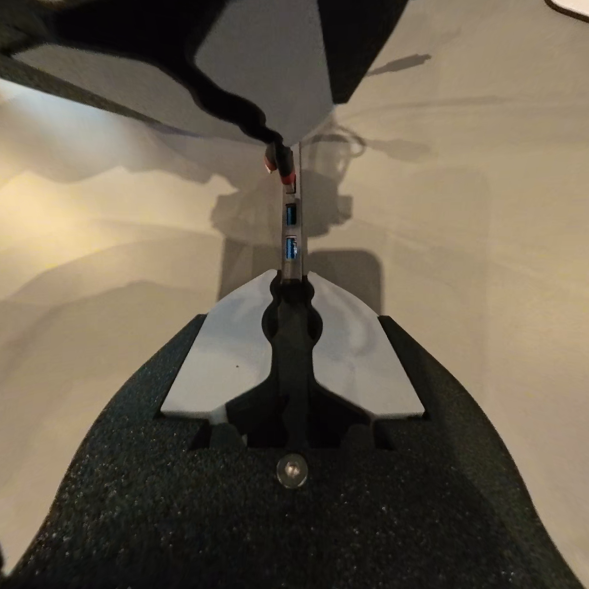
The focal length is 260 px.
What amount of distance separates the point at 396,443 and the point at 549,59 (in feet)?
0.895

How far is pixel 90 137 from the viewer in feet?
0.754

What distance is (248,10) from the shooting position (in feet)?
0.130

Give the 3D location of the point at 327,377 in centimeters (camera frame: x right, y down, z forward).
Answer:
(0.9, 2.3, 7.1)

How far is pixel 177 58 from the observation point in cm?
5.6

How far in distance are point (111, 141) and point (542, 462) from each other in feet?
1.170

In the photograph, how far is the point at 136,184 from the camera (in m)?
0.202

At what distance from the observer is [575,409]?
4.50 inches

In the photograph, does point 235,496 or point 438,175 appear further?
point 438,175

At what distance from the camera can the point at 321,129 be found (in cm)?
18.9

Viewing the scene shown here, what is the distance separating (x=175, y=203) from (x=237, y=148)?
6.4 cm

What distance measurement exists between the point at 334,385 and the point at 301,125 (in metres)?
0.084

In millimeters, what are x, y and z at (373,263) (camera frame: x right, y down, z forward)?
(47, -18, 151)

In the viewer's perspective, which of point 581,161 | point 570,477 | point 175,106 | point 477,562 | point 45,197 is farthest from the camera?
point 45,197

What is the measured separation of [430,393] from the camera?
67mm

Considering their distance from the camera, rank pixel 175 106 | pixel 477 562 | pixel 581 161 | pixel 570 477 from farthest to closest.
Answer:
pixel 581 161 > pixel 570 477 > pixel 175 106 > pixel 477 562

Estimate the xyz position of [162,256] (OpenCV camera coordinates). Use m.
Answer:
(-0.091, -0.026, 0.176)

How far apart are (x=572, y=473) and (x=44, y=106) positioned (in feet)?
1.567

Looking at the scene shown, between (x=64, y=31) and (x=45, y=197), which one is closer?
(x=64, y=31)

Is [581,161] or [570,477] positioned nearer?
[570,477]

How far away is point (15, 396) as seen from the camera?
160mm

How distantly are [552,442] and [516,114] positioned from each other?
191 millimetres

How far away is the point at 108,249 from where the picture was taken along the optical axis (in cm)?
18.6
